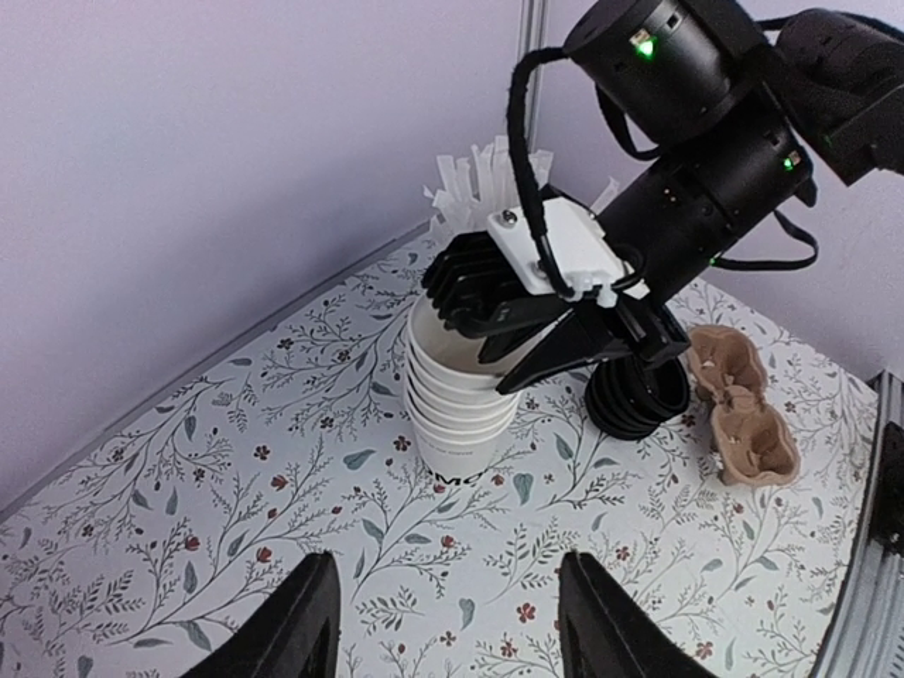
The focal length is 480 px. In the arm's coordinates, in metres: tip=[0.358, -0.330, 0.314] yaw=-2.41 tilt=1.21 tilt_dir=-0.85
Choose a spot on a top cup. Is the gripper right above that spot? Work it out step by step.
Top cup: pixel (456, 373)
Spot straight below the gripper: (433, 668)
Gap right in the image ≈ 0.009 m
Gap up in the image ≈ 0.151 m
Image right, in the arm's axes = (cos(yaw), sin(yaw)) = (cos(-2.41), sin(-2.41)) = (-0.744, -0.668)
Image up, in the arm's axes = (-sin(yaw), cos(yaw)) = (0.668, -0.744)
Move = gap right * image right + gap up * image up = 0.009 * (-0.744, -0.668) + 0.151 * (0.668, -0.744) = (0.094, -0.118) m
New position = tip + move = (0.358, -0.330) + (0.094, -0.118) = (0.452, -0.448) m
Distance to move = sqrt(0.094^2 + (-0.118)^2) = 0.151 m
Lined up (within 0.02 m)? 0.151 >= 0.02, so no
